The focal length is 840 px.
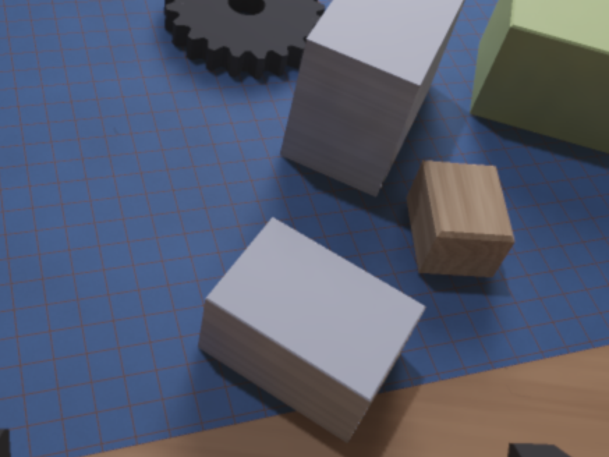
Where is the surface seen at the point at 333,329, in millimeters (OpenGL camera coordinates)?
(7, -26, -216)

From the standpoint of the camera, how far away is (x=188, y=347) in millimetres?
234

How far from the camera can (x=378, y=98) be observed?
249 millimetres

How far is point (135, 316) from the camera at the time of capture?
237mm

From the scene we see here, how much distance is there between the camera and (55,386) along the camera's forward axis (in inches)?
8.68

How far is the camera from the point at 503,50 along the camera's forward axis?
28.6cm

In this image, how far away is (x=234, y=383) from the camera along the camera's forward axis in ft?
0.756

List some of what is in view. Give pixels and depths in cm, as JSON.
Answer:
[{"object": "block", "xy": [372, 63], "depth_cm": 24.1}, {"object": "gear", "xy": [233, 34], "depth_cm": 30.0}]

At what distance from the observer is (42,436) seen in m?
0.212

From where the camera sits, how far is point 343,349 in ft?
0.699
